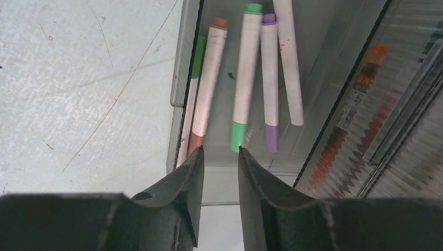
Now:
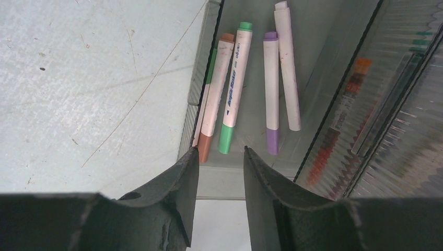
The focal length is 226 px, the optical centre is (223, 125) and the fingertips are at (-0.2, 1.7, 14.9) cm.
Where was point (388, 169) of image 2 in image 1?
[403, 179]
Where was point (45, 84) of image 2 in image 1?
[5, 84]
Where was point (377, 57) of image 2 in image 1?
[394, 43]
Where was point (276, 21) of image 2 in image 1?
[275, 1]
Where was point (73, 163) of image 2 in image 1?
[52, 170]
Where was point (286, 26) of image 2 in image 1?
[288, 7]
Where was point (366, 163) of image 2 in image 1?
[379, 171]
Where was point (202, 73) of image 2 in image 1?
[186, 65]
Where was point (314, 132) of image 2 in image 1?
[318, 130]
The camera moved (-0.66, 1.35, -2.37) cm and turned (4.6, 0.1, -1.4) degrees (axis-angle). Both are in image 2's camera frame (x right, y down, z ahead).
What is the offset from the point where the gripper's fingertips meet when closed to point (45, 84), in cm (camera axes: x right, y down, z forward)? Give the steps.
Same point in image 1: (5, 84)
Lens distortion: small
With the camera's turn undone = (5, 84) rotated by (-4.6, -0.1, 1.4) degrees = (8, 97)
Shift in x = 8 − 45 = -37 px
Pixels from centre = 8 − 223 = -215 px
Depth = (focal length × move right − pixels from centre × move ahead) ÷ shift = (226 × (-0.66) − (-215) × (-2.37)) ÷ (-37) = (-149.16 − 509.55) ÷ (-37) = -658.71 ÷ (-37) = 17.8 cm
Right of the camera ≈ -14.2 cm
Down from the camera ≈ -3.3 cm
From the fingertips = (right, down, depth) − fingertips = (-14.2, -3.3, 17.8) − (-0.2, 1.7, 14.9) = (-14.0, -5.0, 2.9) cm
Would the fingertips close on that exact spot? no
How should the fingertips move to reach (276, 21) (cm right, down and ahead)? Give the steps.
Same point in image 1: (275, 1)
Lens distortion: small
With the camera's turn undone = (275, 1) rotated by (-4.6, -0.1, 1.4) degrees = (275, 25)
Shift in y = 25 − 21 = 4 px, too small to triangulate
Estimated depth ≈ 19.0 cm
Right of the camera = (x − centre x) × depth ÷ focal length = (276 − 223) × 19.0 ÷ 226 = 4.5 cm
Down from the camera = (y − centre y) × depth ÷ focal length = (21 − 125) × 19.0 ÷ 226 = -8.7 cm
From the fingertips = (right, down, depth) − fingertips = (4.5, -8.7, 19.0) − (-0.2, 1.7, 14.9) = (4.7, -10.4, 4.1) cm
Would the fingertips close on that exact spot? no
